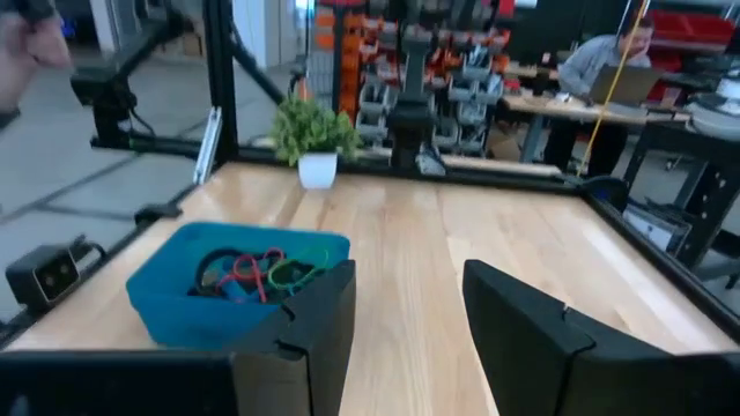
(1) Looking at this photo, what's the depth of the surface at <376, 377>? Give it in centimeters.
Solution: Roughly 32.9 cm.
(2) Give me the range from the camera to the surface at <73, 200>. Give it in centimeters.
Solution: Roughly 209.4 cm.
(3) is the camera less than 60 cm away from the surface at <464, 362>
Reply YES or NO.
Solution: YES.
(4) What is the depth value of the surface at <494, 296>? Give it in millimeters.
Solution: Roughly 85 mm.
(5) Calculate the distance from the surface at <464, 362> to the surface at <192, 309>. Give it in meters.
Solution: Roughly 0.246 m.
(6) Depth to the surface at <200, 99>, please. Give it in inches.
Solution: Roughly 157.6 in.
